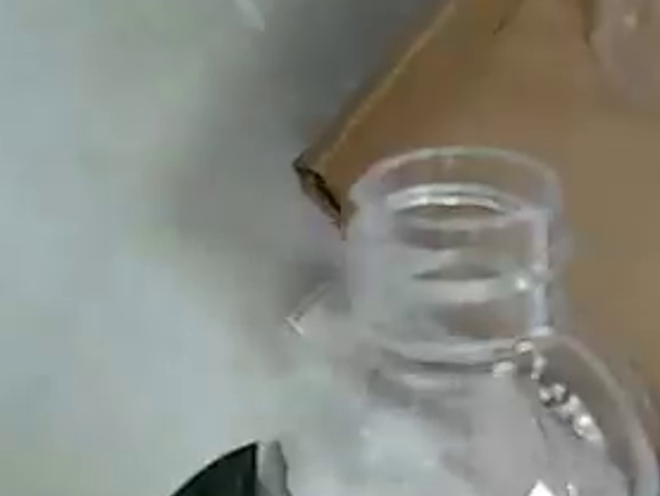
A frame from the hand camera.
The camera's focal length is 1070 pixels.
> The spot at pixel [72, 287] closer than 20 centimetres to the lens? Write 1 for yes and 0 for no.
0
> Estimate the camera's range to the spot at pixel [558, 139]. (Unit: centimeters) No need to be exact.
27
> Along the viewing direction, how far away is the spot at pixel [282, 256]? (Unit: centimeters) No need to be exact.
26
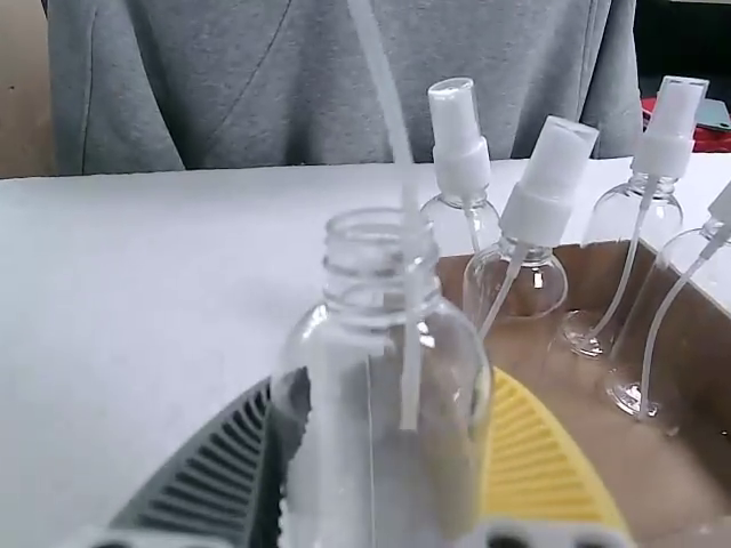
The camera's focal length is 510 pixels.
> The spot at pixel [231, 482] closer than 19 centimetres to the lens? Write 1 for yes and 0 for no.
1
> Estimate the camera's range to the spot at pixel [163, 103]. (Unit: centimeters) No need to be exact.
46
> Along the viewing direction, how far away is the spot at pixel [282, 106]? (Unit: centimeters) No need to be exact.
46
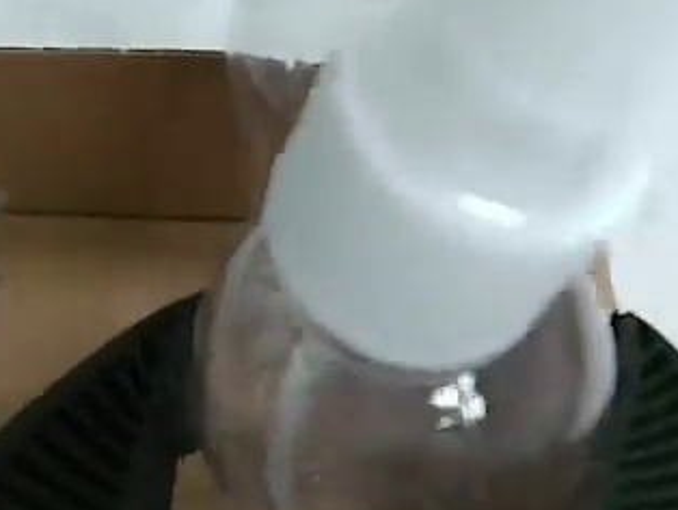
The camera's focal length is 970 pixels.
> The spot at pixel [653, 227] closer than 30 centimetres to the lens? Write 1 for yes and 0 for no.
1
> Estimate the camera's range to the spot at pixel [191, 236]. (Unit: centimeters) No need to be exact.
21
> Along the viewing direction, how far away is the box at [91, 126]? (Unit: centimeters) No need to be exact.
18
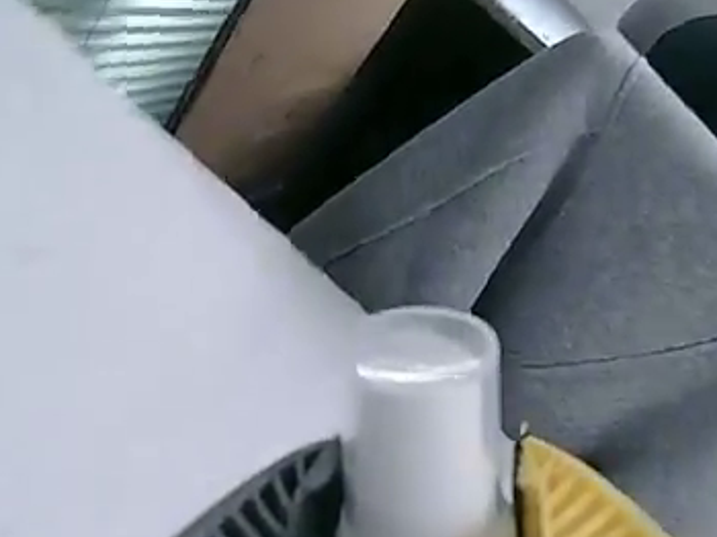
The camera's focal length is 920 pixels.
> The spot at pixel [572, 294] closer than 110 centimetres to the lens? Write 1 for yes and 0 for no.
1
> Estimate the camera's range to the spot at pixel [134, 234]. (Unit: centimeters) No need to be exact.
42
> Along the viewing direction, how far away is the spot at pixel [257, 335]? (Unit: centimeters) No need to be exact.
41
